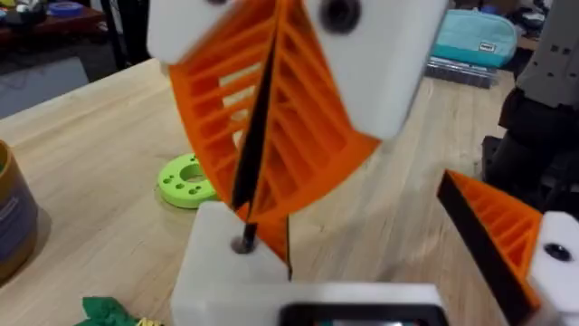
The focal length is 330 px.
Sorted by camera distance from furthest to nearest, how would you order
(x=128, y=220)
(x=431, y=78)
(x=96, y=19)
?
(x=96, y=19), (x=431, y=78), (x=128, y=220)

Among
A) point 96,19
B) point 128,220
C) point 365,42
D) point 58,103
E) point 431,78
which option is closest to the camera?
point 365,42

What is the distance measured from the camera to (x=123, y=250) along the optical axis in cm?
33.7

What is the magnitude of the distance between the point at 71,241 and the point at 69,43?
134.9 centimetres

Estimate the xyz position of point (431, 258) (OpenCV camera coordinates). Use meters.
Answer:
(0.153, 0.098, 0.351)

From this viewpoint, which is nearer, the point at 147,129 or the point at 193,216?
the point at 193,216

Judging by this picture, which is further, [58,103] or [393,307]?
[58,103]

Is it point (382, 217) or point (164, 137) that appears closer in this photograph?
point (382, 217)

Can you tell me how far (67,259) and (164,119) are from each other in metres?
0.279

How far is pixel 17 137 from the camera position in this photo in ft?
1.576

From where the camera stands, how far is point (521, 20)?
1335mm

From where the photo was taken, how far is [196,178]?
427mm

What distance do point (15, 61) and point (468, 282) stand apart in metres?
1.571

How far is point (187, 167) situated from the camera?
1.378 feet

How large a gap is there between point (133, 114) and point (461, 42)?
2.248 ft

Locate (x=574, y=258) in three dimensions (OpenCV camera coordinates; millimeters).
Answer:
(117, 37, 133)

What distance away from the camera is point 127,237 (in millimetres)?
350

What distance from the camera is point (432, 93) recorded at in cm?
68.5

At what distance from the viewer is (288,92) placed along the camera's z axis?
11.4 cm

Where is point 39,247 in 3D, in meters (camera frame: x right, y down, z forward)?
(-0.251, 0.082, 0.334)

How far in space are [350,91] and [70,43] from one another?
5.350 ft

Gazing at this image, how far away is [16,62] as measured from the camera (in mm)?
1226
